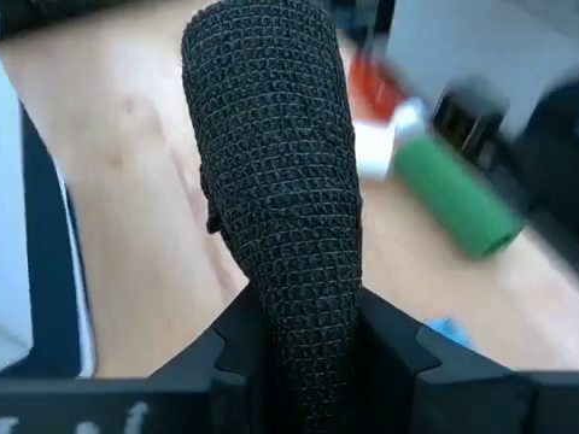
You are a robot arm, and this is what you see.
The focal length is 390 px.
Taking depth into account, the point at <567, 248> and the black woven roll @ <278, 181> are 29.8cm apart.
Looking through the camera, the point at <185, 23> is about 48.9cm away.
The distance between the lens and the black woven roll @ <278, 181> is 7.8cm.
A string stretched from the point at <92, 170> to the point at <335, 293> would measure 33.9cm.
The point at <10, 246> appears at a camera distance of 17.7cm.
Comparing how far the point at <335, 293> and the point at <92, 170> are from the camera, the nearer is the point at <335, 293>.
